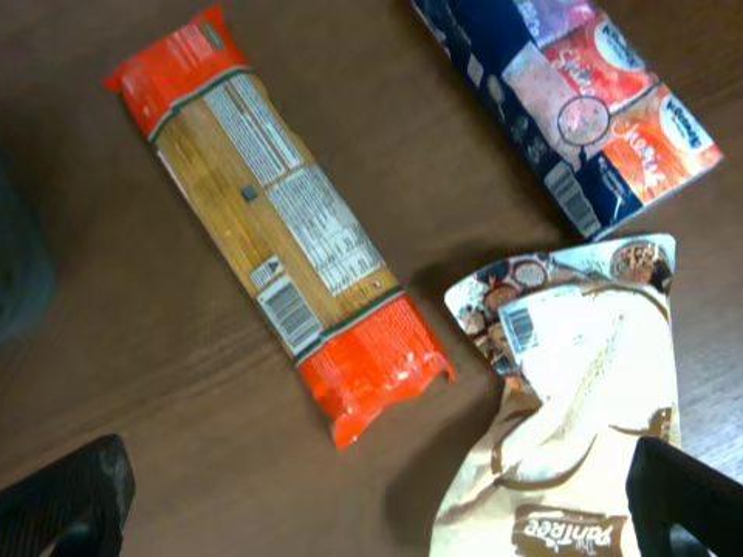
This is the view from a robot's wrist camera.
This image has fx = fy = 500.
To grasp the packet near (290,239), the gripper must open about 82 millimeters.
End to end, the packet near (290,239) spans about 282 millimeters.
